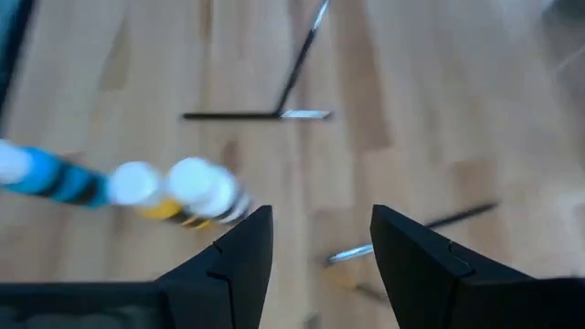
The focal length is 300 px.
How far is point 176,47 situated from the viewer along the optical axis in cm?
32.8

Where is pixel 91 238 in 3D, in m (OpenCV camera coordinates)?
(-0.188, 0.067, 0.266)

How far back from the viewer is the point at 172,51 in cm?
32.7

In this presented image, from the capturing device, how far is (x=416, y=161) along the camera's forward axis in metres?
0.264

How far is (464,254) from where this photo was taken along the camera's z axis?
0.216 ft

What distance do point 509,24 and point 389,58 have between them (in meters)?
0.130

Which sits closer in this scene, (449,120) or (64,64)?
(449,120)

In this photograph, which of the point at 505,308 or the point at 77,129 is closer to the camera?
the point at 505,308

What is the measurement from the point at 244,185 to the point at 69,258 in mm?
171

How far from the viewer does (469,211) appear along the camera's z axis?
9.70 inches

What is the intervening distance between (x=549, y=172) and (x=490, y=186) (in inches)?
2.09

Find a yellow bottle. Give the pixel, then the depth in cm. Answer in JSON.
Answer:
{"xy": [161, 209], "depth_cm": 19.1}

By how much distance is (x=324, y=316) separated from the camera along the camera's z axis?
231 mm

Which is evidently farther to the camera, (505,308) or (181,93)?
(181,93)

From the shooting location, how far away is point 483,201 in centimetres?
24.9

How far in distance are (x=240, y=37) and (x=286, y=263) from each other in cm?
24.5

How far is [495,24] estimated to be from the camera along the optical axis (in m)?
0.302

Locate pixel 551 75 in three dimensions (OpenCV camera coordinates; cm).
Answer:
(24.4, -8.7, 27.9)
